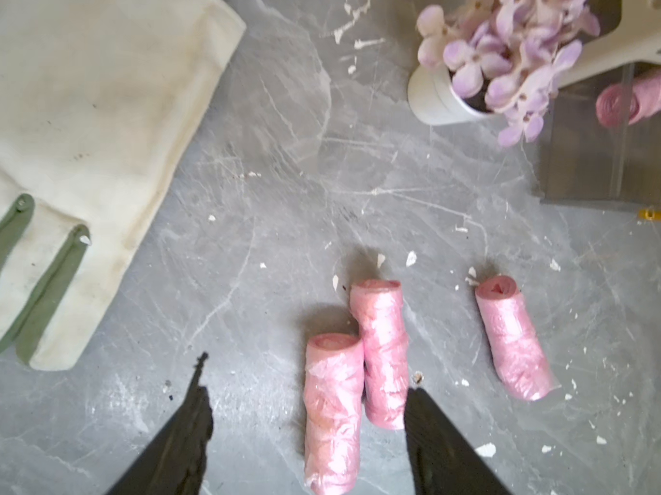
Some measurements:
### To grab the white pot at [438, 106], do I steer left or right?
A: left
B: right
B

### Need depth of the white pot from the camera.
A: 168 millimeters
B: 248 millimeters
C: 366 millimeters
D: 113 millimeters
B

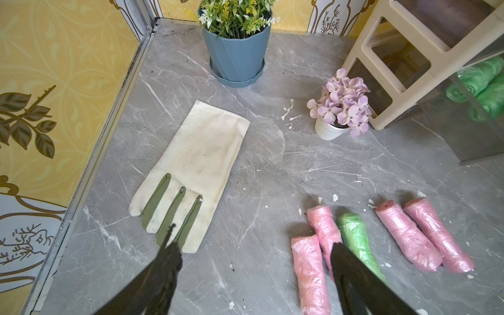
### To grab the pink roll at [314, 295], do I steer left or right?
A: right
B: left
A

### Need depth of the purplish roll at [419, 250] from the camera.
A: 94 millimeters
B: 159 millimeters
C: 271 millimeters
C

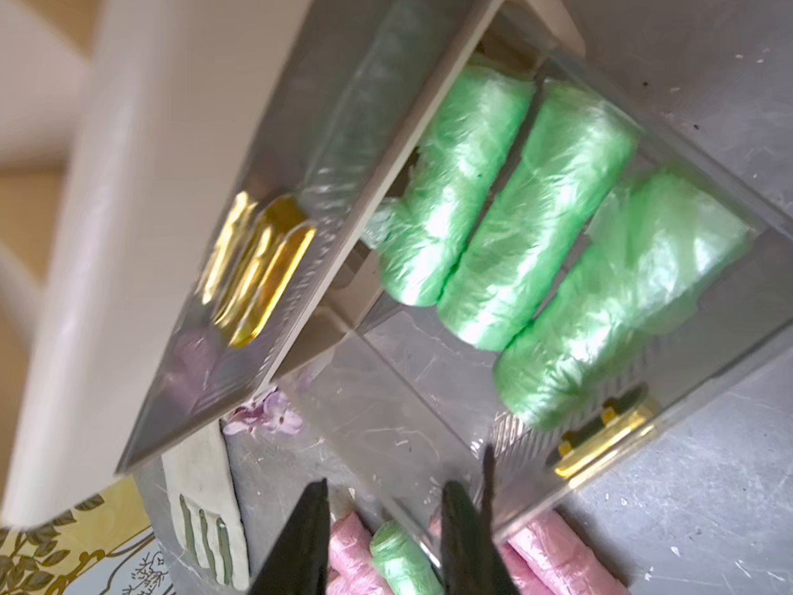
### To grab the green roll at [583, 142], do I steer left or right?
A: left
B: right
B

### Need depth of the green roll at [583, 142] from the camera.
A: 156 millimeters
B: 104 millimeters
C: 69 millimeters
A

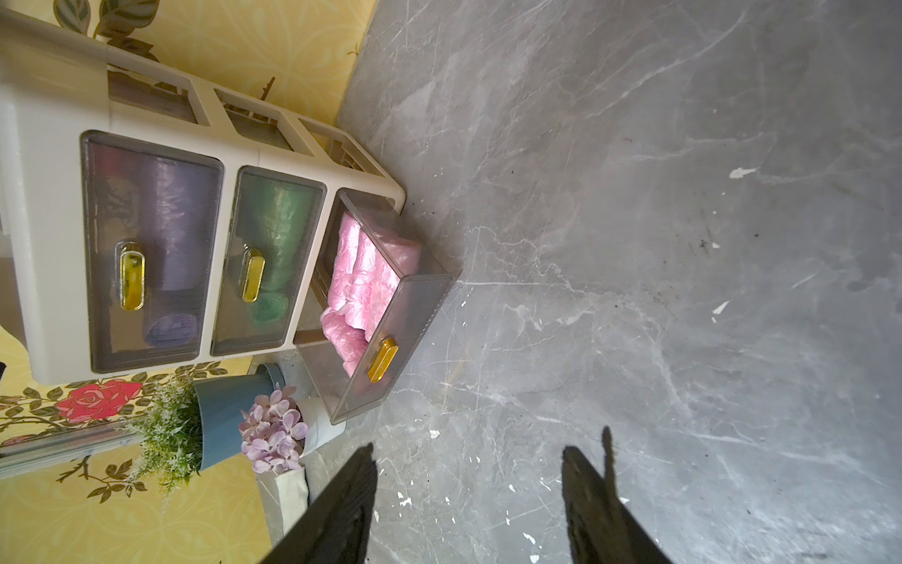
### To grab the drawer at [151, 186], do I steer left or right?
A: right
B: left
B

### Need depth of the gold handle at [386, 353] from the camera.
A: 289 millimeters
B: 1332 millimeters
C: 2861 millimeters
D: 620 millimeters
A

